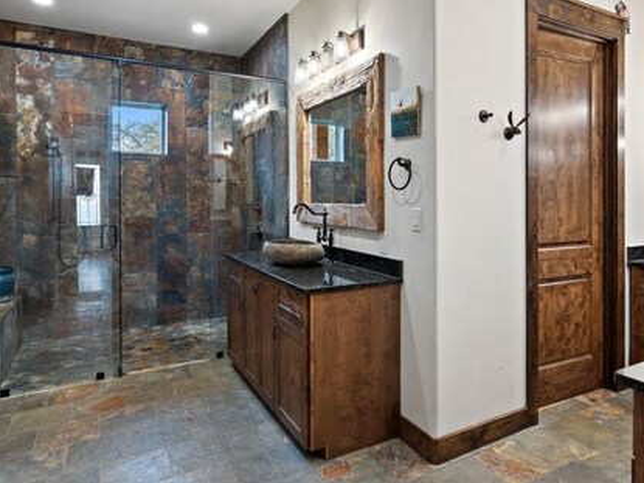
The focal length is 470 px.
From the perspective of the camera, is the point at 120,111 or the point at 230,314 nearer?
the point at 230,314

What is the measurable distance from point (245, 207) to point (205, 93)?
48.7 inches

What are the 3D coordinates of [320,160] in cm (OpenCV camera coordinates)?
(0, -62, 355)

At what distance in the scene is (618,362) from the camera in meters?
3.08

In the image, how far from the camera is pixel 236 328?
3659 mm

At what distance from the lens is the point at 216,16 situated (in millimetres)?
4220

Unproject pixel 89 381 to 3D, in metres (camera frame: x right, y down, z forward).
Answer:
(-1.67, 1.00, 3.71)

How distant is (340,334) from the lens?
2466mm

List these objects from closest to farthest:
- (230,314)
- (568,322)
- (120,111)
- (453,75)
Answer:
(453,75) < (568,322) < (230,314) < (120,111)

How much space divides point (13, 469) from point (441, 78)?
2.85m

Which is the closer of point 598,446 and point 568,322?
point 598,446

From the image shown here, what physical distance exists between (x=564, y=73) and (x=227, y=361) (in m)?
3.32

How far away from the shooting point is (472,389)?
8.11 ft

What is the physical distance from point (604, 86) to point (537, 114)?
0.80m

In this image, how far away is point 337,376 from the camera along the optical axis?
2474 millimetres

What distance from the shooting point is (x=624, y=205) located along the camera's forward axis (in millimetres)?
2986

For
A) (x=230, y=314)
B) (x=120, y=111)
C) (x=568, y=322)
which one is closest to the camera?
(x=568, y=322)

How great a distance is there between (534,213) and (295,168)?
2.03 metres

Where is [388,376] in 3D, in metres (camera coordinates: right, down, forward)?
(0.37, 0.73, 2.60)

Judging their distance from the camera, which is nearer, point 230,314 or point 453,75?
point 453,75

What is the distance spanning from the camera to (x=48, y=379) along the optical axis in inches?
147

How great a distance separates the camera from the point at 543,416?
278 cm

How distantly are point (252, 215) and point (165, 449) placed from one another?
246 centimetres
